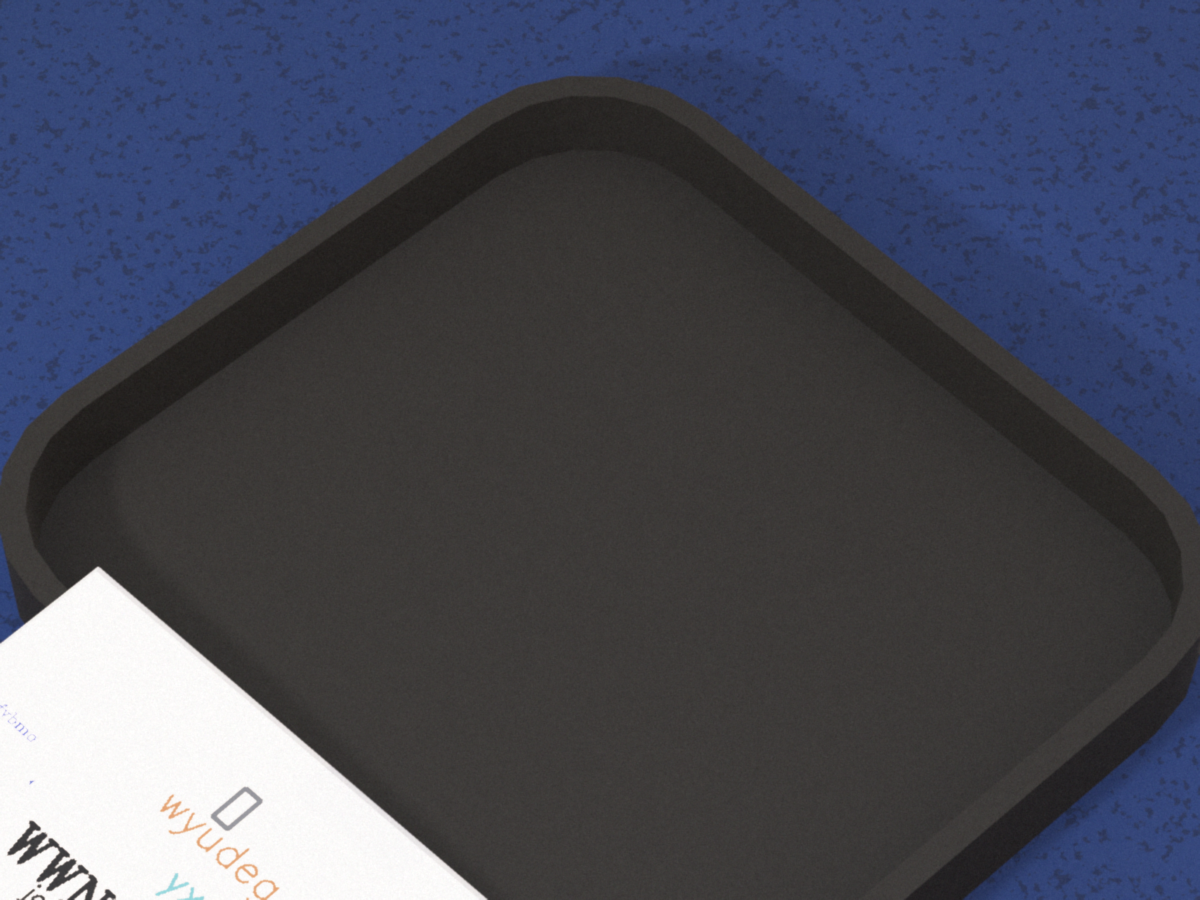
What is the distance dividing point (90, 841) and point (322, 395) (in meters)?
0.386

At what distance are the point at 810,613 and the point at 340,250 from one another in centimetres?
11.5

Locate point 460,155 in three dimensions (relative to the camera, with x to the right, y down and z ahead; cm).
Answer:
(-2.7, -5.6, 73.6)

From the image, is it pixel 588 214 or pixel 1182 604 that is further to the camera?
pixel 588 214

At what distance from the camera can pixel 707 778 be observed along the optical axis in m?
0.669

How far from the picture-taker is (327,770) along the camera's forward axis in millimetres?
340

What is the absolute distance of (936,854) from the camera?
64.1 cm

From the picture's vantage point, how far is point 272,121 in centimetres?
76.3

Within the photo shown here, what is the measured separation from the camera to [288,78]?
2.525 feet

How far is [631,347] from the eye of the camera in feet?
2.379

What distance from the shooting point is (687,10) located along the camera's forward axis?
2.560ft

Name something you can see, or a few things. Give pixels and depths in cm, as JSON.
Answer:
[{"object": "tray", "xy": [630, 523], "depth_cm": 70.1}]

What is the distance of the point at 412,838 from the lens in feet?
1.103

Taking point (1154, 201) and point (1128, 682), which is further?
point (1154, 201)

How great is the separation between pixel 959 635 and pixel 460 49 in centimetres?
17.0

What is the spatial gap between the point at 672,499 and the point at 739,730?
0.051 metres

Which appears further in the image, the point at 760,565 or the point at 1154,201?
the point at 1154,201

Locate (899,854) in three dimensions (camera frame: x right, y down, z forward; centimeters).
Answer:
(5.1, 6.9, 66.0)
